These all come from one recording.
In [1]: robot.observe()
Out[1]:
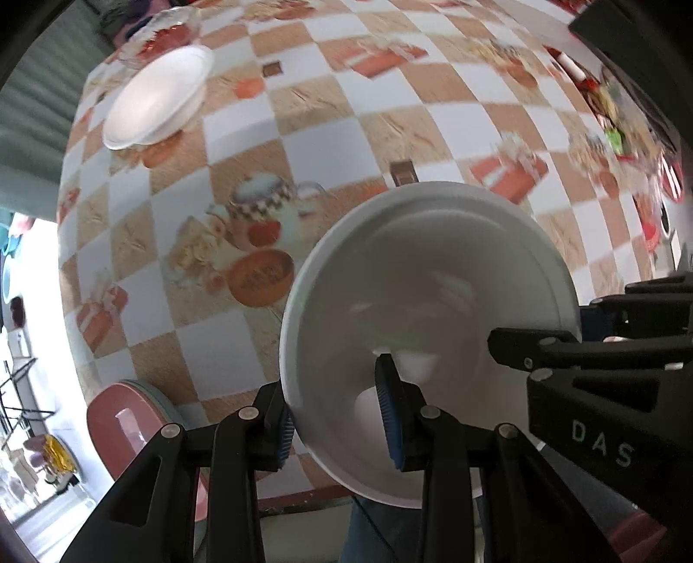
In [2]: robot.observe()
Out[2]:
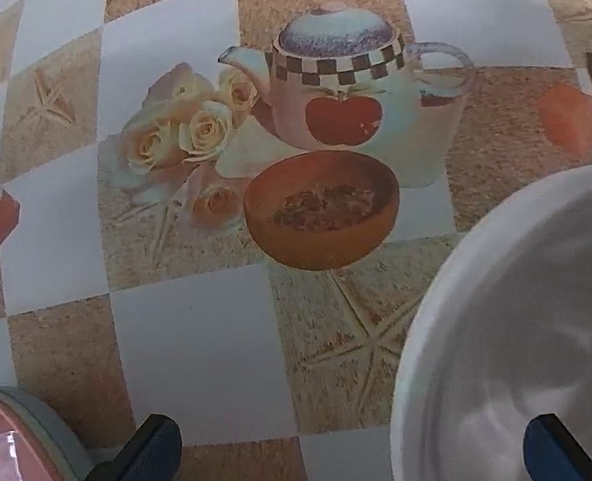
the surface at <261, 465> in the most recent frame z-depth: 5.4 inches
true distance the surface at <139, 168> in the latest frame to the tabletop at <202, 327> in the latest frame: 2.6 inches
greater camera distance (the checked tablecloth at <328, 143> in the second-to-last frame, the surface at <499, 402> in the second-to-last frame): the checked tablecloth at <328, 143> in the second-to-last frame
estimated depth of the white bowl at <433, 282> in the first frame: 4.6 inches
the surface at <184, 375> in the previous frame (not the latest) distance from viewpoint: 7.5 inches
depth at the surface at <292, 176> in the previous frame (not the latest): 7.5 inches
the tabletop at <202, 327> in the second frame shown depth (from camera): 5.7 inches
